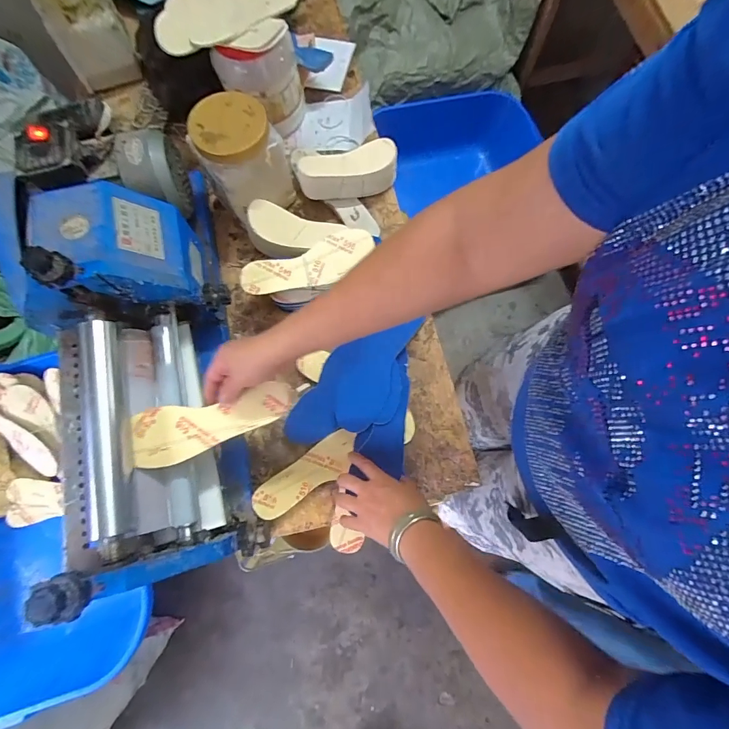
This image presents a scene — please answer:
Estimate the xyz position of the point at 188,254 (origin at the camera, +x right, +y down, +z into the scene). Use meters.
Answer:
(-0.271, -0.169, 0.598)

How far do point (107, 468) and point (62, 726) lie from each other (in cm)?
94.2

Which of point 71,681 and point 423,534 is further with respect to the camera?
point 71,681

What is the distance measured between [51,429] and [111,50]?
30.23 inches

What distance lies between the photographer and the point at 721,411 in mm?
174

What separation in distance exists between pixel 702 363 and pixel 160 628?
57.66 inches

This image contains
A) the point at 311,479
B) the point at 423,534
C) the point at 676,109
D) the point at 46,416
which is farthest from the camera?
the point at 46,416

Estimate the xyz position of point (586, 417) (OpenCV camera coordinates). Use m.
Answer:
(0.141, 0.034, 0.254)

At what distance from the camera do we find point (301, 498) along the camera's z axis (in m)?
0.598

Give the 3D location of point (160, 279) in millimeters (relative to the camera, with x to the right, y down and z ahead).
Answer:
(-266, -111, 507)

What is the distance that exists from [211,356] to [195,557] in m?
0.320

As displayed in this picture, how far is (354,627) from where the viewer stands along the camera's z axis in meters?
1.216

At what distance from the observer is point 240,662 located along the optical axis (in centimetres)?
119.8

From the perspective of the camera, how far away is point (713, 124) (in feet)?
0.586

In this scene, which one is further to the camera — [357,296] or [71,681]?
[71,681]

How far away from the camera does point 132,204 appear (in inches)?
20.87

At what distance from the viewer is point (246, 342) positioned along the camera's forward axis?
0.445m

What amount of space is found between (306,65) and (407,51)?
1.906 feet

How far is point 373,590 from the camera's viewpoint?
1.258m

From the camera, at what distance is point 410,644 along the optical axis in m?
1.144

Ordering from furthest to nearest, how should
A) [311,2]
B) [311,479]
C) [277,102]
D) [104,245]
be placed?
[311,2]
[277,102]
[311,479]
[104,245]

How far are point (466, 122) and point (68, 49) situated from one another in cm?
115.2
